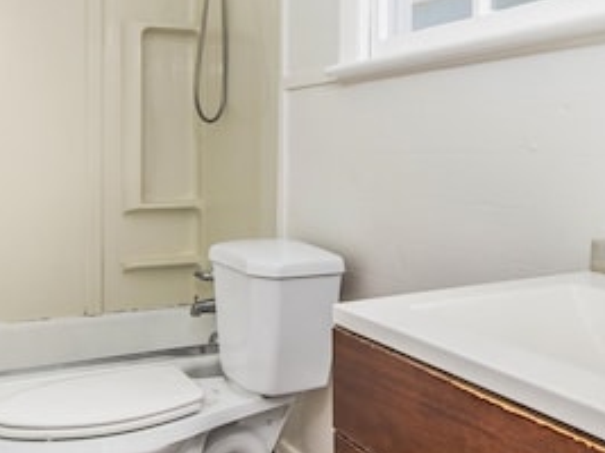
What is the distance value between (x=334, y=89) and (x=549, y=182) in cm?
80

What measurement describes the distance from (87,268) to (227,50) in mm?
1006

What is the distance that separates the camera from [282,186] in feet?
7.12

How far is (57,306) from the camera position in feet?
9.23

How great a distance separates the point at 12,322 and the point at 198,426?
1297 mm

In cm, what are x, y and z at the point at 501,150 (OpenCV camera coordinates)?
(38, -14, 132)

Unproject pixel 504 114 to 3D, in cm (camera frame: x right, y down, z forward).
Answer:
(38, -21, 131)

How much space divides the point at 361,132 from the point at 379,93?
4.9 inches

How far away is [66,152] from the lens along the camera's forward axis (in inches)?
110

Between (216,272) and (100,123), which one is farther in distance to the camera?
(100,123)

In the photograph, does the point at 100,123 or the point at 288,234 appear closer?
the point at 288,234

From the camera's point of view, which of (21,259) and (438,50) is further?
(21,259)

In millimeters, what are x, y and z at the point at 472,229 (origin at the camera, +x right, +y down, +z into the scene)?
(342, 5, 1405)

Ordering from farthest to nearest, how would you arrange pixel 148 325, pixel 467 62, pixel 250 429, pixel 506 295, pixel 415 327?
1. pixel 148 325
2. pixel 250 429
3. pixel 467 62
4. pixel 506 295
5. pixel 415 327

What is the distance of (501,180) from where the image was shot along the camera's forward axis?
132 centimetres

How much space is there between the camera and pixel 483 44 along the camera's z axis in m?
1.30

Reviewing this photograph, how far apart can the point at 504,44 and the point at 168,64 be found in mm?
1923

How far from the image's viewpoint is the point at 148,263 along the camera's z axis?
2923mm

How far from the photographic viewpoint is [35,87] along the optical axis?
2.72 m

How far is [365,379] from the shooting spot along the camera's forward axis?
0.87m

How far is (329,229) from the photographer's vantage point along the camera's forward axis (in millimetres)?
1928

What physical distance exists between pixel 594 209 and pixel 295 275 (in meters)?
0.76

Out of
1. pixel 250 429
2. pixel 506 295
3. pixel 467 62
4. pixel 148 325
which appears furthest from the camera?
pixel 148 325
